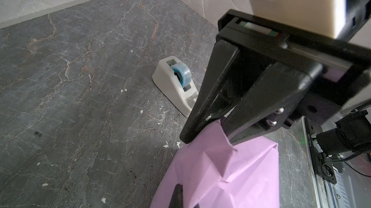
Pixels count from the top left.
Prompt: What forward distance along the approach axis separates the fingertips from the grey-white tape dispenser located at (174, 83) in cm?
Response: 20.4 cm

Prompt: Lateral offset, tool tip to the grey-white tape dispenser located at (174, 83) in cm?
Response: left by 1.5 cm

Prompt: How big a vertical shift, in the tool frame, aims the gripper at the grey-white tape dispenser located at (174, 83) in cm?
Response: up by 1.9 cm

